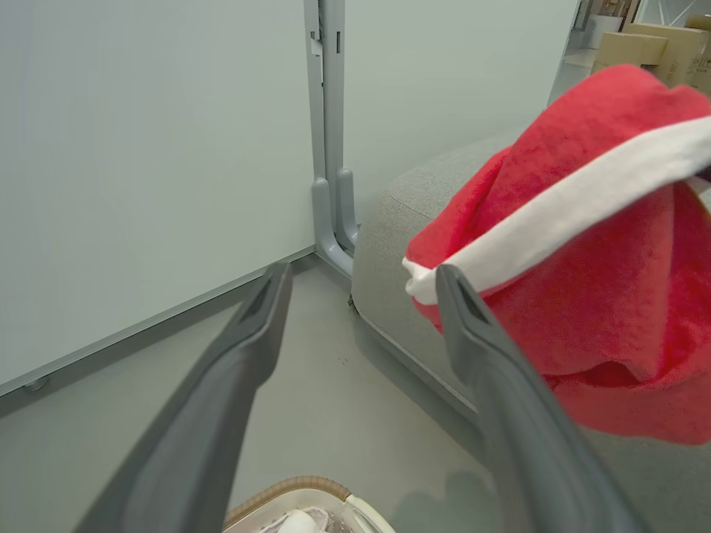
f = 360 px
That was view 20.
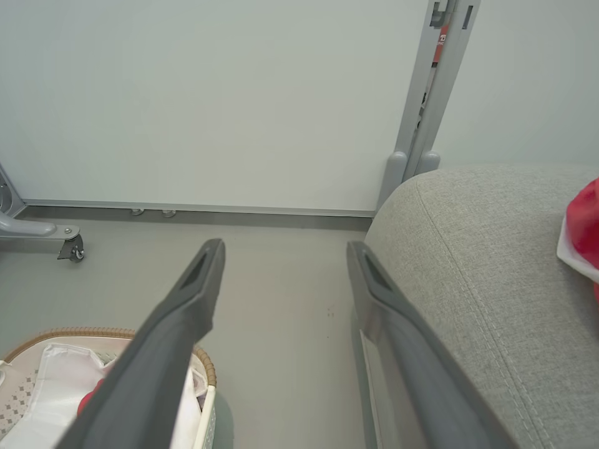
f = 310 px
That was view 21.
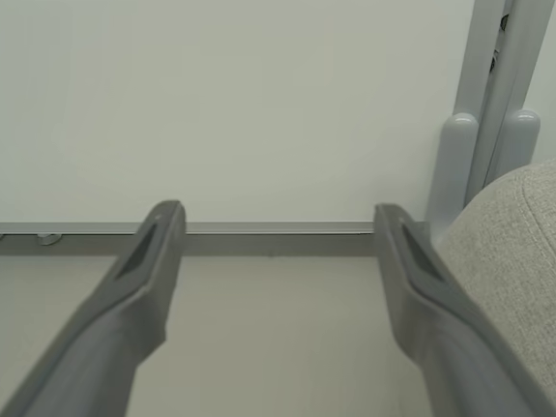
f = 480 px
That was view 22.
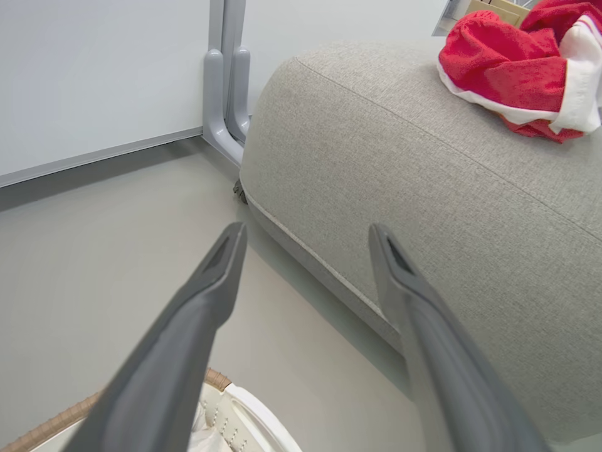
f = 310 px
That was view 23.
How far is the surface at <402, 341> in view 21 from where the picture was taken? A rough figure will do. 72 mm.
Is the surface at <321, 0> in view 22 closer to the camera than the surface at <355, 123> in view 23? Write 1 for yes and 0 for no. 0
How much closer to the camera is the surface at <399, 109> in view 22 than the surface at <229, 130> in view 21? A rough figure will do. 99 mm.
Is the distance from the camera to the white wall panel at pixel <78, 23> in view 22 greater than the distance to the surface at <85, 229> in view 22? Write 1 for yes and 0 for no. 0
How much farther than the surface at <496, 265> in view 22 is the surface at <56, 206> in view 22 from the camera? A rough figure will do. 368 mm.
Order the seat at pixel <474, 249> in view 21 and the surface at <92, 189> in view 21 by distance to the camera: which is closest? The seat at pixel <474, 249> in view 21.
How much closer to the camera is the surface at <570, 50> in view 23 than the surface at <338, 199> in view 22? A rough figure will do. 354 mm.
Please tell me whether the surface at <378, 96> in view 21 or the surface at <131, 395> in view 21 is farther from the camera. The surface at <378, 96> in view 21.
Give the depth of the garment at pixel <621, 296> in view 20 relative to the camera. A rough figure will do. 142 mm.
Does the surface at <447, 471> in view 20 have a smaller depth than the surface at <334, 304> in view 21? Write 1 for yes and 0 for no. 1
